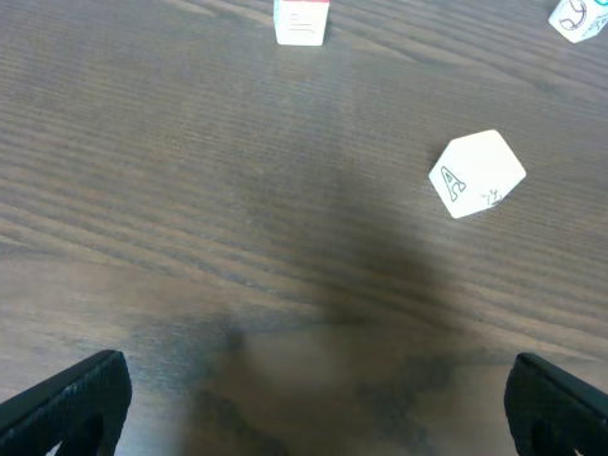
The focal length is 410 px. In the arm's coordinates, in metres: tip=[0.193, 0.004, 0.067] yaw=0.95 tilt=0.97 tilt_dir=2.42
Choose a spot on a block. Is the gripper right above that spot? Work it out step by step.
Block: at (479, 171)
Going straight down, the gripper lands at: (284, 407)
Offset right in the picture ≈ 0.087 m
Offset up in the picture ≈ 0.103 m
Picture right, in the arm's axes = (cos(yaw), sin(yaw)) = (cos(0.95), sin(0.95)) = (0.582, 0.813)
Picture up, in the arm's axes = (-sin(yaw), cos(yaw)) = (-0.813, 0.582)
Move = offset right × picture right + offset up × picture up = 0.087 × (0.582, 0.813) + 0.103 × (-0.813, 0.582) = (-0.033, 0.131) m
Target = tip + move = (0.193, 0.004) + (-0.033, 0.131) = (0.160, 0.135) m
Length of the move = √((-0.033)² + 0.131²) = 0.135 m
Lined up (within 0.02 m)? 0.135 ≥ 0.02, so no
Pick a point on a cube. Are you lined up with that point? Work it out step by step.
Cube: at (299, 31)
Going straight down, the gripper lands at: (284, 407)
Offset right in the picture ≈ 0.000 m
Offset up in the picture ≈ 0.215 m
Picture right, in the arm's axes = (cos(yaw), sin(yaw)) = (cos(0.95), sin(0.95)) = (0.582, 0.813)
Picture up, in the arm's axes = (-sin(yaw), cos(yaw)) = (-0.813, 0.582)
Move = offset right × picture right + offset up × picture up = 0.000 × (0.582, 0.813) + 0.215 × (-0.813, 0.582) = (-0.175, 0.125) m
Target = tip + move = (0.193, 0.004) + (-0.175, 0.125) = (0.018, 0.129) m
Length of the move = √((-0.175)² + 0.125²) = 0.215 m
Lined up (within 0.02 m)? 0.215 ≥ 0.02, so no
